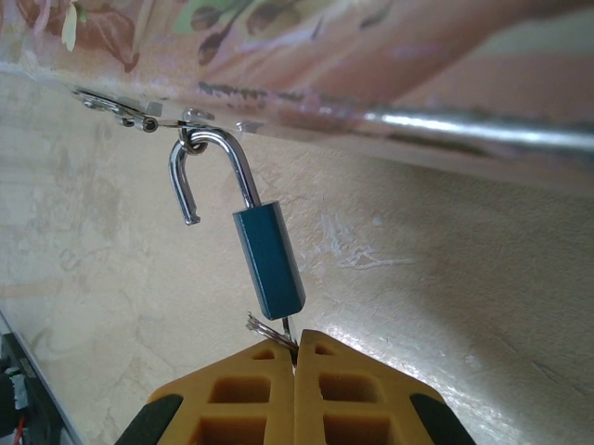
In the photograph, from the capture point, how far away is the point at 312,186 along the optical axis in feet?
0.452

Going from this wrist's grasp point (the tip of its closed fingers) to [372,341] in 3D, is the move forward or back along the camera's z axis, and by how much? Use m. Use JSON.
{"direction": "forward", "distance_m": 0.028}

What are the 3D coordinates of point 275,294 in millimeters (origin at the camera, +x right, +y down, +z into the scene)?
(-4, 17, 84)

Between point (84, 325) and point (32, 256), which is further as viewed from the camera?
point (32, 256)

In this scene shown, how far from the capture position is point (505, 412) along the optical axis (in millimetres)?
95

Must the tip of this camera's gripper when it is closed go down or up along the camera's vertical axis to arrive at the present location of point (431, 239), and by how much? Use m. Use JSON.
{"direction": "up", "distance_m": 0.028}

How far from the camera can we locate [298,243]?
0.467ft

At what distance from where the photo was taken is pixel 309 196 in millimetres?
139

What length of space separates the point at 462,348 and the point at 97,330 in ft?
0.879

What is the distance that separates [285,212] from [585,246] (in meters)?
0.095

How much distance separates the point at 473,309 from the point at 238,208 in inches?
4.11

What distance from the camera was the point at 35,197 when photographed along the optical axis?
0.384 meters

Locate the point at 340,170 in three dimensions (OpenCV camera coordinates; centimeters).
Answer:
(1.6, -1.8, 12.9)

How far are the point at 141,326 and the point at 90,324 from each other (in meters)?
0.087

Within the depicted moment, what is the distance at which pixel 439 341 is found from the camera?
107 mm

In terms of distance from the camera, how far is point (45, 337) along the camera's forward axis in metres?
0.369

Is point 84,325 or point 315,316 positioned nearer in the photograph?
point 315,316

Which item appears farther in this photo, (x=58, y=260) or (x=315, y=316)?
(x=58, y=260)

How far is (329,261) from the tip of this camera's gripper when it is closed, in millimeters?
45

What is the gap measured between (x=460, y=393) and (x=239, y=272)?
9.9cm

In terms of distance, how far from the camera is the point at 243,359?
78 mm

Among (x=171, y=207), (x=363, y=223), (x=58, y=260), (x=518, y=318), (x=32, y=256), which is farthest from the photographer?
(x=32, y=256)

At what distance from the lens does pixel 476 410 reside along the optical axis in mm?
100

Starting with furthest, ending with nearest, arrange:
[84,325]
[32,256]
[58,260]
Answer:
[32,256] > [58,260] > [84,325]

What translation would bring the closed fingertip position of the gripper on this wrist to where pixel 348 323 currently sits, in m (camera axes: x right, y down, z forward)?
(0.018, 0.002, 0.034)

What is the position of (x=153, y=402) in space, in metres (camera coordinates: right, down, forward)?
(-0.024, 0.031, 0.062)

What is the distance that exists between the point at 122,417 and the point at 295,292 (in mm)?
237
